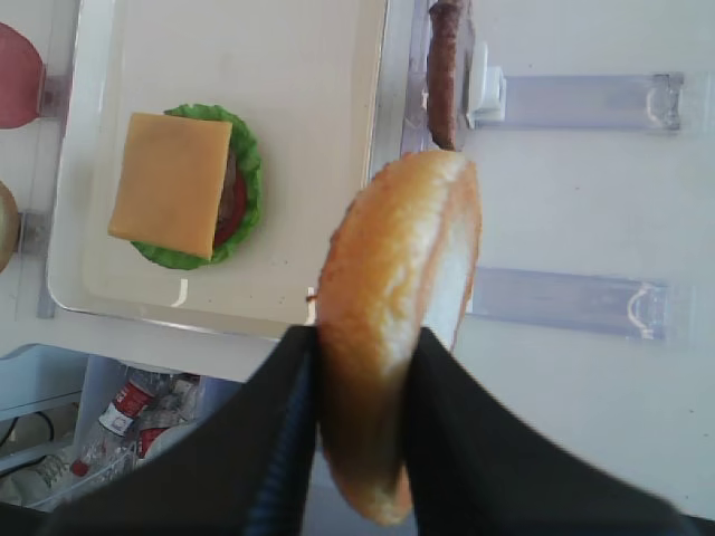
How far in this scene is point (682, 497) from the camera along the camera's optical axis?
31.9cm

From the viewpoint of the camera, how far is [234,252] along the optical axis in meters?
0.408

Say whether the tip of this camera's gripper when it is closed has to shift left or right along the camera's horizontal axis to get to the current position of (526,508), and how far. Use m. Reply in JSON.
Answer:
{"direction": "right", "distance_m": 0.017}

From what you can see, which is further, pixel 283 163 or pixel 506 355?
pixel 283 163

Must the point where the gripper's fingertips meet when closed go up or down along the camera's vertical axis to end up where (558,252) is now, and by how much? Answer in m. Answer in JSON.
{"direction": "up", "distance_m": 0.024}

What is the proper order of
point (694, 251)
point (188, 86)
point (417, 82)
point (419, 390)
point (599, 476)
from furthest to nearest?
point (188, 86) > point (417, 82) > point (694, 251) > point (419, 390) > point (599, 476)

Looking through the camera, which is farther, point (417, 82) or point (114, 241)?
point (114, 241)

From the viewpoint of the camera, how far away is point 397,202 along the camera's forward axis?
112 mm

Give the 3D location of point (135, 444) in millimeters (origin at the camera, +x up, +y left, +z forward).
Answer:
(-407, 471, 1152)

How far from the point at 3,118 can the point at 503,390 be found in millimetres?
420

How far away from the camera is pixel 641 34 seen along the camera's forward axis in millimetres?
336

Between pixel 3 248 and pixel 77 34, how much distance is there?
0.598 feet

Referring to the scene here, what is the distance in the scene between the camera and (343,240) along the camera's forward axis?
0.114 m

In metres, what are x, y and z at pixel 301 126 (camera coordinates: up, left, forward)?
(0.091, 0.044, 0.399)

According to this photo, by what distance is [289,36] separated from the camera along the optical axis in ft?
1.330

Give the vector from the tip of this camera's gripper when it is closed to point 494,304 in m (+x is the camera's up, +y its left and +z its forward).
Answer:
(-0.009, -0.087, 0.232)

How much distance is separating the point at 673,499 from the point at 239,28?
1.408 feet

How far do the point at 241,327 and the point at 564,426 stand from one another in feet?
0.740

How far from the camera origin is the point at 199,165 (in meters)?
0.359

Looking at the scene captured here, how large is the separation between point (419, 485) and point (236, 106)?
366mm

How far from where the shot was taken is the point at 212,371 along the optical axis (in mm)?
414

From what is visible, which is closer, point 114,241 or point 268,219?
point 268,219

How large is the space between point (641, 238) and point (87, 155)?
41.2cm

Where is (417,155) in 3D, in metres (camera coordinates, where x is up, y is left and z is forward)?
(0.022, -0.013, 0.127)

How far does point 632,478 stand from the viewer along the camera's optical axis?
327mm

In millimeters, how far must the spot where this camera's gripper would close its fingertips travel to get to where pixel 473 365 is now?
250

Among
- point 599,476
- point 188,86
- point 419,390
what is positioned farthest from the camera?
point 188,86
